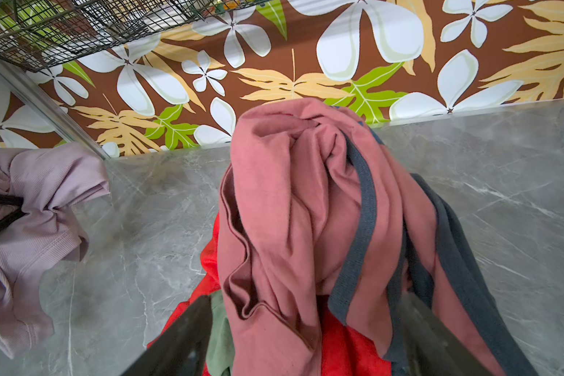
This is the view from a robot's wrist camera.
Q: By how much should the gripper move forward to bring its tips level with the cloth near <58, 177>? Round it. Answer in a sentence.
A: The forward offset of the cloth near <58, 177> from the gripper's fingertips along the tool axis is 24 centimeters.
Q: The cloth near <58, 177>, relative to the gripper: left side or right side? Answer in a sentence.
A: To line up with the cloth near <58, 177>, the gripper must shift left.
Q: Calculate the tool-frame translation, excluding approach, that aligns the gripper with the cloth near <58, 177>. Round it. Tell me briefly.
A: You'd move 34 centimeters to the left and 8 centimeters down.
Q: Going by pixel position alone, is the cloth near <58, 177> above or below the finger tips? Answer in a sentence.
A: In the photo, the cloth near <58, 177> is above the finger tips.
